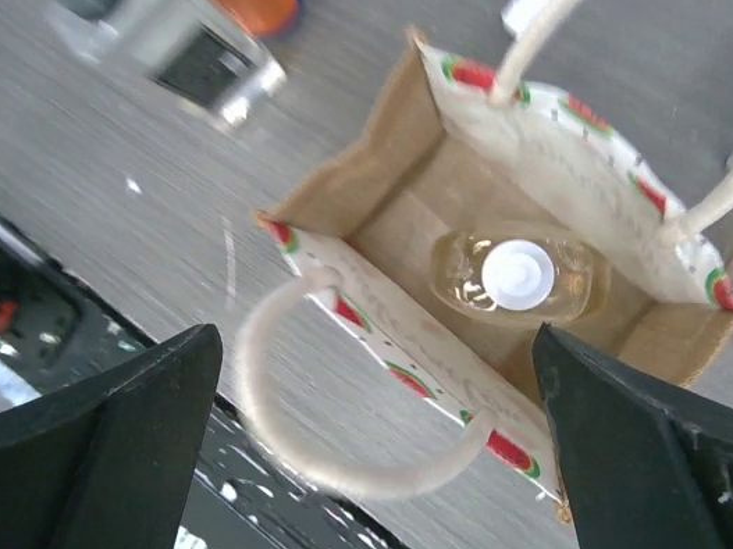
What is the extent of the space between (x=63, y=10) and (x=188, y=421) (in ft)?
0.93

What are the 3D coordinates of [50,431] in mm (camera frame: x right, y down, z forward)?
(-44, 22, 77)

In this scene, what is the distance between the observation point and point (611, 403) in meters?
0.10

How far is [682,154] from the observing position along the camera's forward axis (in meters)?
0.37

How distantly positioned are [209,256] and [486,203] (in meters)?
0.23

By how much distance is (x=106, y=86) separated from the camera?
0.50 metres

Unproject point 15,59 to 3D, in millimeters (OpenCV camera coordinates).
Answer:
(-333, -205, 523)

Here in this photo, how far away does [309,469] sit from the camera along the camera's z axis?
169 mm

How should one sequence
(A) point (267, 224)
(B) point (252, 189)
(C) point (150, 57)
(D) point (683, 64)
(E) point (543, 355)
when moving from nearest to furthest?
(E) point (543, 355) → (A) point (267, 224) → (C) point (150, 57) → (D) point (683, 64) → (B) point (252, 189)

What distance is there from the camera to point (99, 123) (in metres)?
0.50

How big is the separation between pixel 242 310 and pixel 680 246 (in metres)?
0.33

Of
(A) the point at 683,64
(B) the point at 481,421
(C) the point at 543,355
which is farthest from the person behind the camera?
(A) the point at 683,64

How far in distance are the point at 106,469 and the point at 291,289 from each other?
164 millimetres

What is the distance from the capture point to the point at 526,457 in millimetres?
263

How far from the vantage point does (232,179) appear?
0.46 metres

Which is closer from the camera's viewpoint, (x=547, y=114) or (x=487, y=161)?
(x=547, y=114)

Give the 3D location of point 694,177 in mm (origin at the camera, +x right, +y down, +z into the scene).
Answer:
(229, -68, 371)

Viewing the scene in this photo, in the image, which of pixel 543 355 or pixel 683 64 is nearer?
pixel 543 355

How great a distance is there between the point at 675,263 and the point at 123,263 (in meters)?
0.43

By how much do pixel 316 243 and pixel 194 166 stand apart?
0.641 feet

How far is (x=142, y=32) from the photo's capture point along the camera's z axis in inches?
12.37

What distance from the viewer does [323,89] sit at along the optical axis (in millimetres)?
442

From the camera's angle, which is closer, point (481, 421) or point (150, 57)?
point (481, 421)
